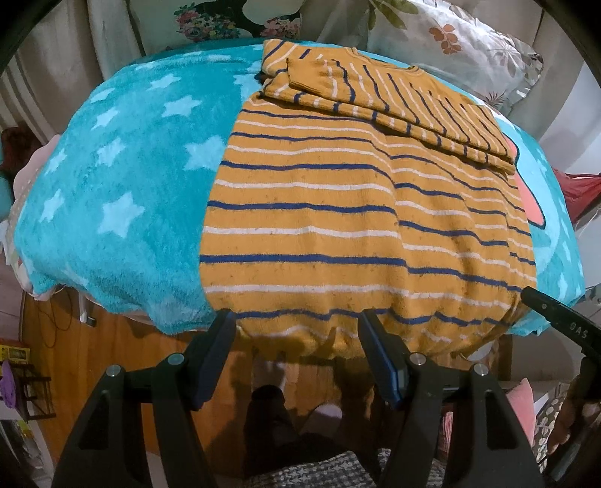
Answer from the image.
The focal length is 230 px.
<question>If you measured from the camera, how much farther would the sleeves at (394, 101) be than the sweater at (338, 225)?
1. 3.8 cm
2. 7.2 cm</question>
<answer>2.</answer>
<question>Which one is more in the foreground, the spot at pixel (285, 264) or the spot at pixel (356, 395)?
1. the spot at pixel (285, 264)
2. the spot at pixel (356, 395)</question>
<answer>1.</answer>
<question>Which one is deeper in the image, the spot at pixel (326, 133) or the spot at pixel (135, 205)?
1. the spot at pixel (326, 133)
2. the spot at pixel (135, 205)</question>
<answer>1.</answer>
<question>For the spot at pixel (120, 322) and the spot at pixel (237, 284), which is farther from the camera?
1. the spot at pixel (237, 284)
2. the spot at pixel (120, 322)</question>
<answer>2.</answer>
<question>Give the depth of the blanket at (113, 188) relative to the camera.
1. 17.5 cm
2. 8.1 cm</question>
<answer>1.</answer>
